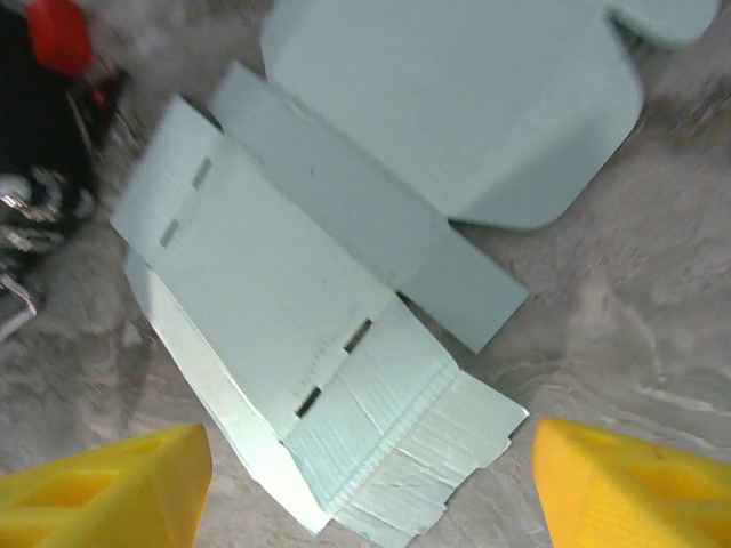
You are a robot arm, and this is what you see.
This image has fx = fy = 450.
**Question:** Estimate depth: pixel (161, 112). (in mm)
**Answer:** 322 millimeters

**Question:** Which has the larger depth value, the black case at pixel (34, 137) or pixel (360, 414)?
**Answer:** the black case at pixel (34, 137)

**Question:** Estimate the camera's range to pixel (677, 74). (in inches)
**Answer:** 6.7 inches

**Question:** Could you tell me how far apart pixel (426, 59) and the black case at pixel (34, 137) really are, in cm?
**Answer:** 29.6 centimeters

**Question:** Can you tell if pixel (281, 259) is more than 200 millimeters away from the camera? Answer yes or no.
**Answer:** yes

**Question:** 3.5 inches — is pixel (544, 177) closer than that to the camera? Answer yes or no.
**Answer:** no

